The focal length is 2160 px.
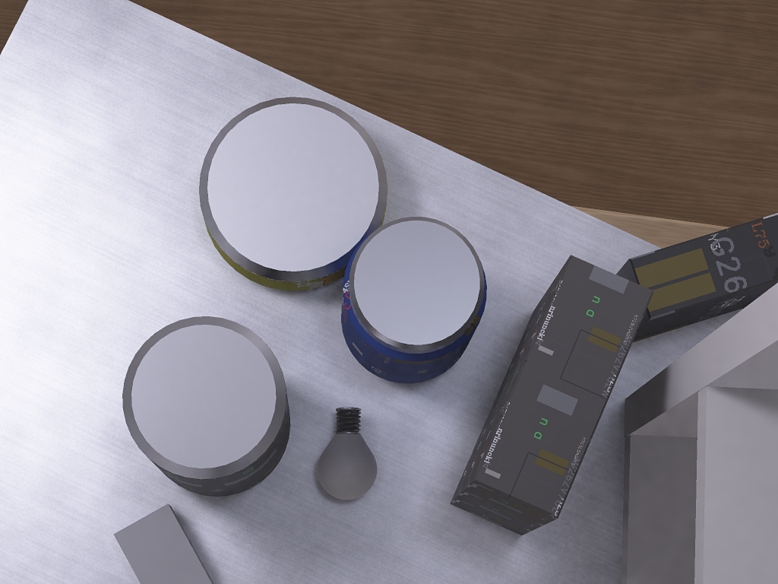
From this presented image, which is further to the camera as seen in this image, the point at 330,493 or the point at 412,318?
the point at 330,493

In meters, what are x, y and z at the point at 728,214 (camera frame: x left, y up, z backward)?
(-0.277, 0.063, -1.758)

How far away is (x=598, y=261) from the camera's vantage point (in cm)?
100.4

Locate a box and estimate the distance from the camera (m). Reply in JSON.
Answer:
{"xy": [552, 398], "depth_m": 0.839}

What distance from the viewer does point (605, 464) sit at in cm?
99.0

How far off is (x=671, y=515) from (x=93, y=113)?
32.5 cm

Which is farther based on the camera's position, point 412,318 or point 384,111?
point 384,111

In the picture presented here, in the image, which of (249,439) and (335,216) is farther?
(335,216)

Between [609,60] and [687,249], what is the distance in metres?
0.874

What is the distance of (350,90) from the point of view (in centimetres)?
176.4

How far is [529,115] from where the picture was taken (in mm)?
1766

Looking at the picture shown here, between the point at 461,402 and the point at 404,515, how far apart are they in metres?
0.058

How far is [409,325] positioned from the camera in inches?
34.95

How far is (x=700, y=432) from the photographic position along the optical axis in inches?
31.13

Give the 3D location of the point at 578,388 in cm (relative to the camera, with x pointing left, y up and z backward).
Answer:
(-7.4, -3.8, -84.0)

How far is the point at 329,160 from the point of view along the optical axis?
3.188ft

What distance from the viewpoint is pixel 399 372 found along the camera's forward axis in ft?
3.116

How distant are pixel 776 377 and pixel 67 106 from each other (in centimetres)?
40.3
